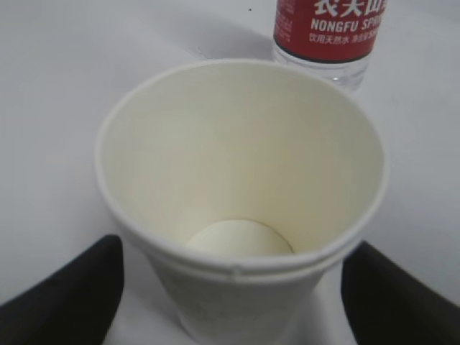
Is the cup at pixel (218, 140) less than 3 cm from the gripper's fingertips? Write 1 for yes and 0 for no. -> 0
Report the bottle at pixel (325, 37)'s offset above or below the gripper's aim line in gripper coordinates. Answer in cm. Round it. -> In the gripper frame, the vertical correction needed to align with the bottle at pixel (325, 37) is 7 cm up.
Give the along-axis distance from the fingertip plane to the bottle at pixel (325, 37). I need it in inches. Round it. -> 4 in in the pointing direction.
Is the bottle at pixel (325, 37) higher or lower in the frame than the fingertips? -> In the frame, the bottle at pixel (325, 37) appears higher than the fingertips.
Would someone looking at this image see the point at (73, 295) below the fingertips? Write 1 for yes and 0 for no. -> 1.
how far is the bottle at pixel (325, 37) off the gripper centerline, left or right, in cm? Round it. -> Roughly 5 cm to the right for the bottle at pixel (325, 37).
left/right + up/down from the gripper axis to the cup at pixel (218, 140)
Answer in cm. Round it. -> The alignment correction needed for the cup at pixel (218, 140) in the tool frame is 1 cm to the left and 3 cm up.
